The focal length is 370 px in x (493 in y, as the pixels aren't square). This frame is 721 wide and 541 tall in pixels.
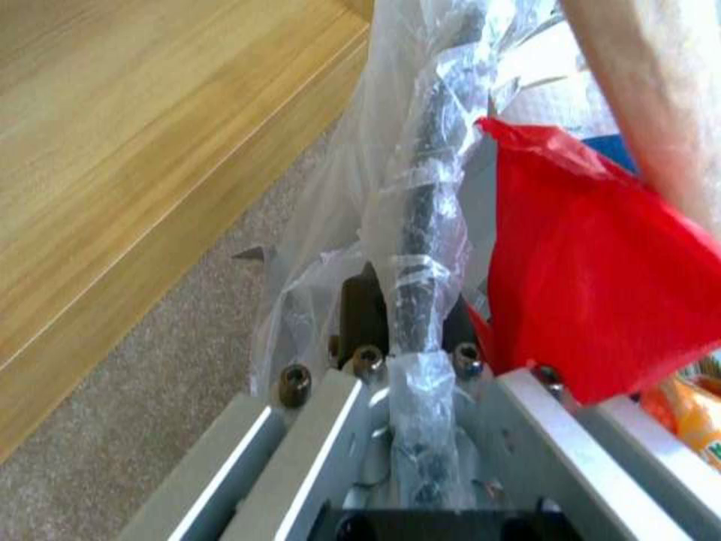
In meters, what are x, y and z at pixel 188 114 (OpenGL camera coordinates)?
(-0.145, 0.102, -0.311)

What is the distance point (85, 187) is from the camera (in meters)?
0.274

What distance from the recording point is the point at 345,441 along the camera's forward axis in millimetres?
83

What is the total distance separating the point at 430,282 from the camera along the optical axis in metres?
0.106

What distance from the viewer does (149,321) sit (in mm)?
338

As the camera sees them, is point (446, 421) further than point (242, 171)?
No

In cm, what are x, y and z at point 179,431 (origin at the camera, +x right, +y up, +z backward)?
(-15.8, -10.4, -31.8)

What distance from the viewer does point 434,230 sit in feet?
0.349

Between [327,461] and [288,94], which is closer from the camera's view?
[327,461]

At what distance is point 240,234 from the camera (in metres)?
0.382

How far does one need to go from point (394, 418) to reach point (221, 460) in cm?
4.3

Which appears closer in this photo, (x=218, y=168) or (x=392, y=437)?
(x=392, y=437)

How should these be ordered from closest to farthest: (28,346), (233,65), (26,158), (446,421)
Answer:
1. (446,421)
2. (28,346)
3. (26,158)
4. (233,65)

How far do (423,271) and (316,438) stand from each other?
4.8cm

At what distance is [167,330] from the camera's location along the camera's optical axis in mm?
340

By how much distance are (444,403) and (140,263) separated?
0.912 ft

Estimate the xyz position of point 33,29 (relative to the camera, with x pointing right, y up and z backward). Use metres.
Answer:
(-0.277, 0.155, -0.308)

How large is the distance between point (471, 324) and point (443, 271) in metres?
0.020

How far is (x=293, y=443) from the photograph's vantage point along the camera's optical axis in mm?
75

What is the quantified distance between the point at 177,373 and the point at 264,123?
18.8cm

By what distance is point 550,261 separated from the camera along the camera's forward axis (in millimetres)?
108

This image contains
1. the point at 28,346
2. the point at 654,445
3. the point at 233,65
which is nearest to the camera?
the point at 654,445

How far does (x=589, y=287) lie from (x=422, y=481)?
0.062 m
